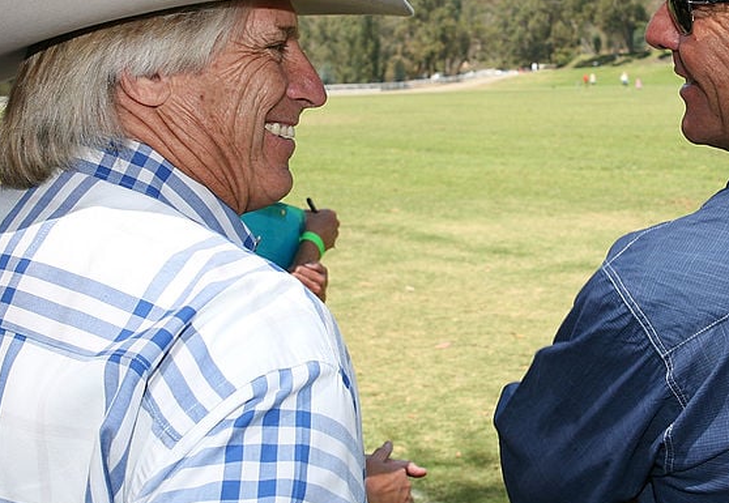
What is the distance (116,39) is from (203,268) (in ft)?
1.86

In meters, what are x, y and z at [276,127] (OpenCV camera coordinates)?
(-0.17, -0.24, 2.12)

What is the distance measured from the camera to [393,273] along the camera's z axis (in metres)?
12.4

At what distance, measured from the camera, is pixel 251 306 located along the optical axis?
4.76 ft

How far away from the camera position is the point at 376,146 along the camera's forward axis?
2965 centimetres

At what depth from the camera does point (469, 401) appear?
25.6ft

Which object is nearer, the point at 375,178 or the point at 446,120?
the point at 375,178

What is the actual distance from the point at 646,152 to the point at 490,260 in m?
13.4

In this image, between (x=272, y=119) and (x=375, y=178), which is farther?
(x=375, y=178)

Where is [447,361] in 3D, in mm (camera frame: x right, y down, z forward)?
(666, 875, 8837)

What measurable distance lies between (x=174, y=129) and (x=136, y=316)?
48cm

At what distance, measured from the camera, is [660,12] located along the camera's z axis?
2.45 metres

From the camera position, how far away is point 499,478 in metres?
6.29

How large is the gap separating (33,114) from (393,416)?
5895 millimetres

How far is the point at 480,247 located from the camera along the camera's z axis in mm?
13872

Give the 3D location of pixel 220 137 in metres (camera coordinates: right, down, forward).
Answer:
(-0.25, -0.20, 1.94)

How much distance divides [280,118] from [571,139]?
92.2 ft

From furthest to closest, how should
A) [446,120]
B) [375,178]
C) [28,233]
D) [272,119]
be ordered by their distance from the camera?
1. [446,120]
2. [375,178]
3. [272,119]
4. [28,233]

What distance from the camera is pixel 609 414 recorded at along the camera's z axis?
1922 mm

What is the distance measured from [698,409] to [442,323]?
27.1 feet

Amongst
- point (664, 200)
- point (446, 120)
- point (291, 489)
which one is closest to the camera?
point (291, 489)

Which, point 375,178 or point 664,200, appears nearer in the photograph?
point 664,200

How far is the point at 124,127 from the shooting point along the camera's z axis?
1.85 m
